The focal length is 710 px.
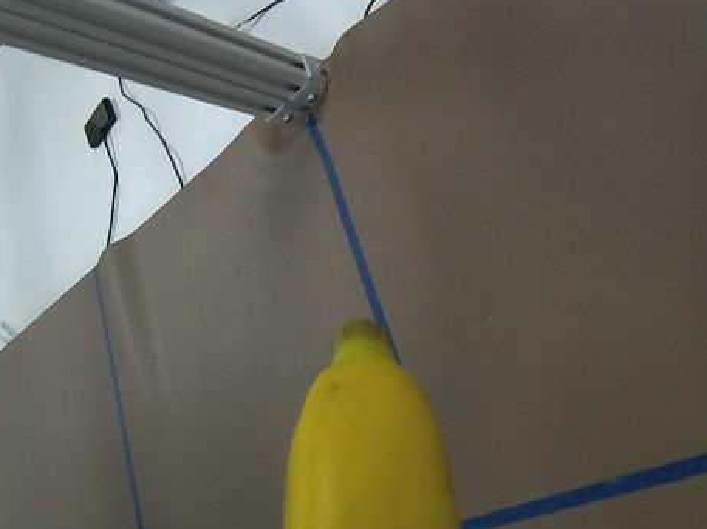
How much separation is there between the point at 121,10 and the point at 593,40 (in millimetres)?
312

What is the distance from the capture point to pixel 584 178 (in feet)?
1.53

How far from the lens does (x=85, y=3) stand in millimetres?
451

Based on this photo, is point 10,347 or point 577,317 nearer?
point 577,317

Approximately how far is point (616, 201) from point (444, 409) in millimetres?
188

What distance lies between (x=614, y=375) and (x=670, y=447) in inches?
1.97

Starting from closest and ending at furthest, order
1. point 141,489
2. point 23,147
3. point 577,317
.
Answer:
1. point 577,317
2. point 141,489
3. point 23,147

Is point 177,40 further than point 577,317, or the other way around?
point 177,40

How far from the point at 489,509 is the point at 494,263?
168 millimetres

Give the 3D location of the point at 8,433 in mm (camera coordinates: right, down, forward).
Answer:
(-499, 246, 1008)

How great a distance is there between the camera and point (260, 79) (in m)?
0.58

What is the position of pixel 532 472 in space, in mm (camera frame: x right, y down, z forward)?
(117, 136, 477)

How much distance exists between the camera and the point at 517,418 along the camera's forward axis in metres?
0.49

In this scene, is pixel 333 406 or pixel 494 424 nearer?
pixel 333 406

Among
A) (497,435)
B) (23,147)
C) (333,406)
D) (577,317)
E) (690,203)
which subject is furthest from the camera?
(23,147)

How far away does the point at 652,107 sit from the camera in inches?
17.40

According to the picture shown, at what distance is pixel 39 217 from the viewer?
1.23 metres

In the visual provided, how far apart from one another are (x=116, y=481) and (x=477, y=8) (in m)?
0.63

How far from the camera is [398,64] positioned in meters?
0.57

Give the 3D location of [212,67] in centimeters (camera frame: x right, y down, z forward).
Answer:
(-10.9, -15.3, 54.6)

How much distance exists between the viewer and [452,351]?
1.716 ft

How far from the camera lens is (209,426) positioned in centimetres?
70.2

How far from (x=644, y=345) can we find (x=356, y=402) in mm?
335
